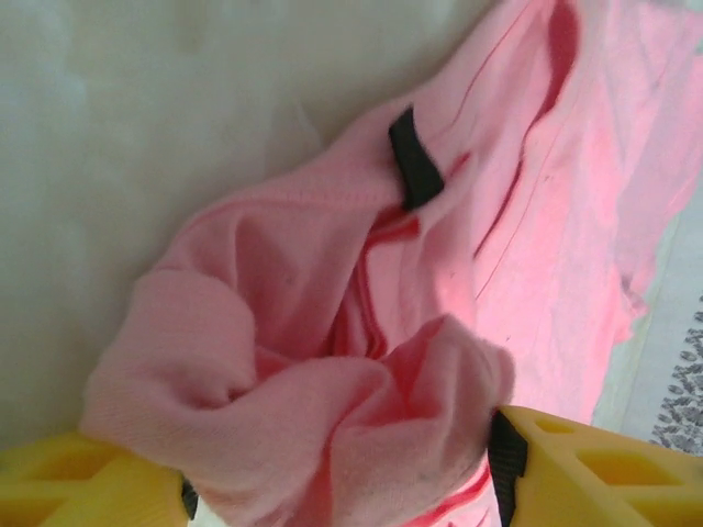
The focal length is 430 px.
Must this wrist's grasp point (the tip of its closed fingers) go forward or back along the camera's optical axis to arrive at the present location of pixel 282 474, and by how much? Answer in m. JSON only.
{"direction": "back", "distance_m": 0.022}

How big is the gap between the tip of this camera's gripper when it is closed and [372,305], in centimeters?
3.1

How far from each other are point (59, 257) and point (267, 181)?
0.041 metres

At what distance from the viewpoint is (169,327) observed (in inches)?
2.86

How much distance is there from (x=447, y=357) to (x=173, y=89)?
0.072 meters

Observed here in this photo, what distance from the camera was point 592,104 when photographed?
19.1 centimetres

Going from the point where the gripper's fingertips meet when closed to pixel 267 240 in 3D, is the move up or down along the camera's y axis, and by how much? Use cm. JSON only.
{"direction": "up", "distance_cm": 4.0}

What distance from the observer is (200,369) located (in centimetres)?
7.0

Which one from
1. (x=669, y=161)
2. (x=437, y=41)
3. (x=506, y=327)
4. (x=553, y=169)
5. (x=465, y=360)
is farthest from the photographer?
(x=669, y=161)

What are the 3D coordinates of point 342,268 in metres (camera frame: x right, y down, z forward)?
(0.000, 0.000, 0.102)

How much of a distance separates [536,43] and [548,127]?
0.114 ft

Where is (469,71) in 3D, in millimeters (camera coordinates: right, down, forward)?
(36, -56, 124)

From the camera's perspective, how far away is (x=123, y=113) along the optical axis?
0.073 metres

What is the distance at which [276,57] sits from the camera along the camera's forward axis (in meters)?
0.088

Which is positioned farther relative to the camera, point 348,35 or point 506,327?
point 506,327

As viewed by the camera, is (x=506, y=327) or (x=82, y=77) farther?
(x=506, y=327)

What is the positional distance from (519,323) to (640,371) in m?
0.421

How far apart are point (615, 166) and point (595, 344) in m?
0.161

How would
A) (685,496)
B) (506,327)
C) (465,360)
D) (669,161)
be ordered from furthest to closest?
(669,161)
(506,327)
(465,360)
(685,496)

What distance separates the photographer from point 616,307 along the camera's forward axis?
33.7 centimetres

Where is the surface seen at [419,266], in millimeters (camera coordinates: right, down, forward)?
(22, 0, 125)

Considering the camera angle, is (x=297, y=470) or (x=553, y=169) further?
(x=553, y=169)

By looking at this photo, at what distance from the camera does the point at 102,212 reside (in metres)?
0.075

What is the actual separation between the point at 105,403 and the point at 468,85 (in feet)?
0.393

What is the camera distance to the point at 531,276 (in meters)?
0.204

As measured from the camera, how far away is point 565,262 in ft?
0.760

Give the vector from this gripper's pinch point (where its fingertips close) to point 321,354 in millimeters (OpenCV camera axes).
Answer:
(-7, -12, 15)
